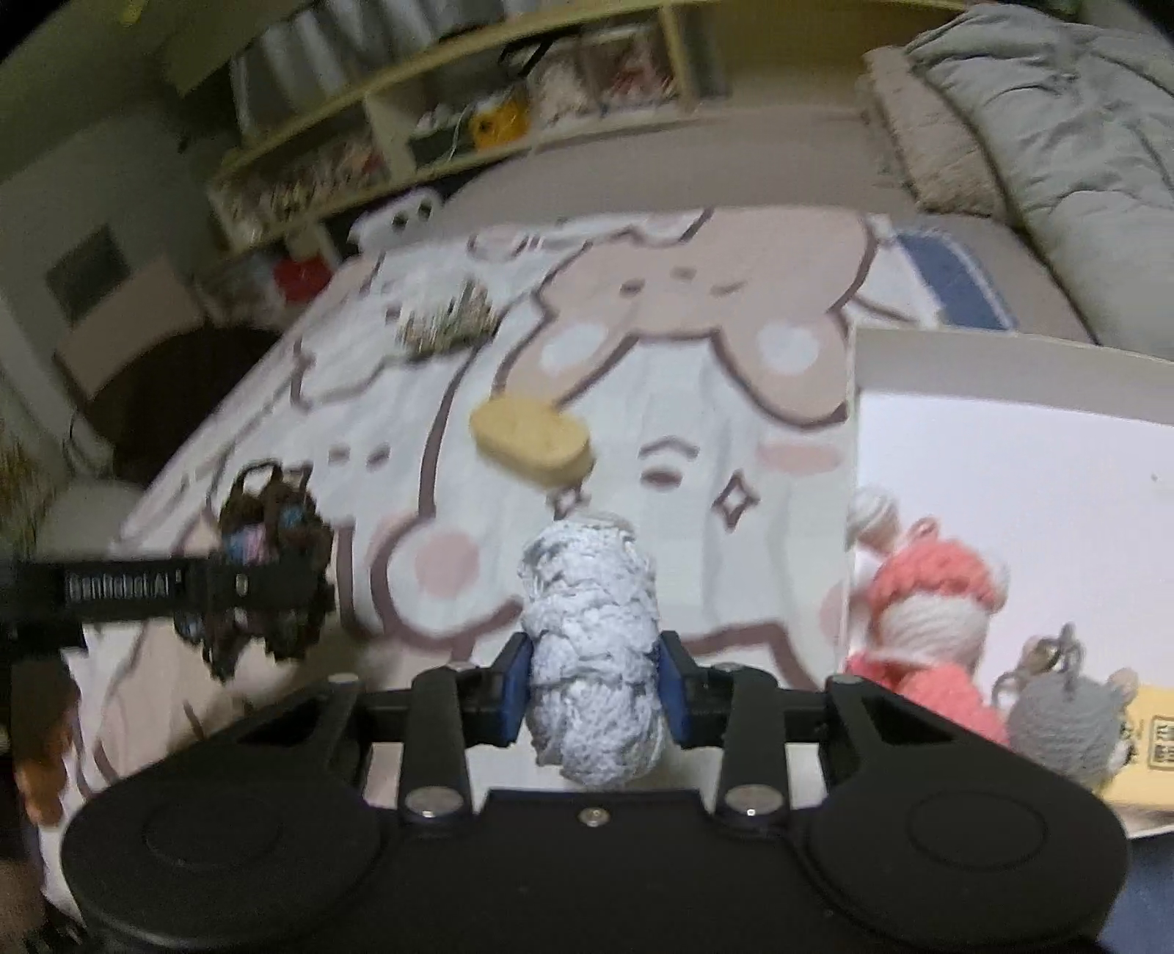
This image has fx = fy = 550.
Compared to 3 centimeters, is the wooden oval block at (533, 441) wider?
yes
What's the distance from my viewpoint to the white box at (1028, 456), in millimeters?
245 millimeters
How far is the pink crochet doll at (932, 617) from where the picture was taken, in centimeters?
17.3 centimeters
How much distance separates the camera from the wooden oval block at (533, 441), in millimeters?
331 millimeters
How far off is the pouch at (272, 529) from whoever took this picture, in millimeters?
198 millimeters
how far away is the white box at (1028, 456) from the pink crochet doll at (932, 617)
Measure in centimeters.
16.2 centimeters
